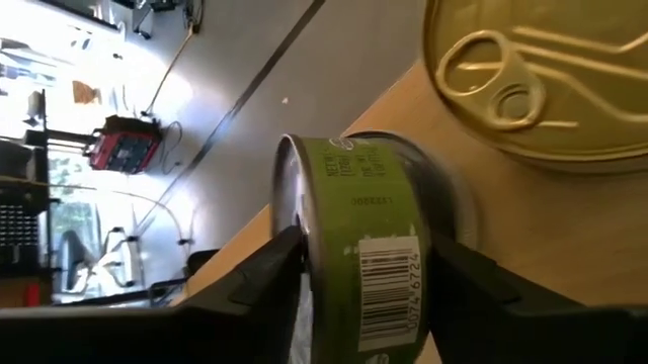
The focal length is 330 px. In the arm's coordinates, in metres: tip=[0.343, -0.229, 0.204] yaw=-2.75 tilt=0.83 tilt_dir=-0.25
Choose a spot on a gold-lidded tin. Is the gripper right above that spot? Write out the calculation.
Gold-lidded tin: at (538, 75)
Spot straight below the gripper: (449, 230)
Error right in the picture ~ 0.052 m
Error up in the picture ~ 0.045 m
Picture right, in the arm's axes = (cos(yaw), sin(yaw)) = (cos(-2.75), sin(-2.75)) = (-0.924, -0.382)
Picture up, in the arm's axes = (-sin(yaw), cos(yaw)) = (0.382, -0.924)
Move = error right * picture right + error up * picture up = 0.052 * (-0.924, -0.382) + 0.045 * (0.382, -0.924) = (-0.031, -0.061) m
Target = tip + move = (0.343, -0.229) + (-0.031, -0.061) = (0.312, -0.290) m
Distance to move = sqrt((-0.031)**2 + (-0.061)**2) = 0.068 m
Lined up (within 0.02 m)? 0.068 >= 0.02, so no
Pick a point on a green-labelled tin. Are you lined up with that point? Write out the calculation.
Green-labelled tin: at (365, 243)
Spot straight below the gripper: (449, 230)
Error right in the picture ~ 0.017 m (measured in the arm's xy plane; from this camera angle, the point appears left of the landing spot)
Error up in the picture ~ 0.000 m
Picture right, in the arm's axes = (cos(yaw), sin(yaw)) = (cos(-2.75), sin(-2.75)) = (-0.924, -0.382)
Picture up, in the arm's axes = (-sin(yaw), cos(yaw)) = (0.382, -0.924)
Move = error right * picture right + error up * picture up = 0.017 * (-0.924, -0.382) + 0.000 * (0.382, -0.924) = (-0.016, -0.006) m
Target = tip + move = (0.343, -0.229) + (-0.016, -0.006) = (0.327, -0.235) m
Distance to move = sqrt((-0.016)**2 + (-0.006)**2) = 0.017 m
Lined up (within 0.02 m)? 0.017 < 0.02, so yes
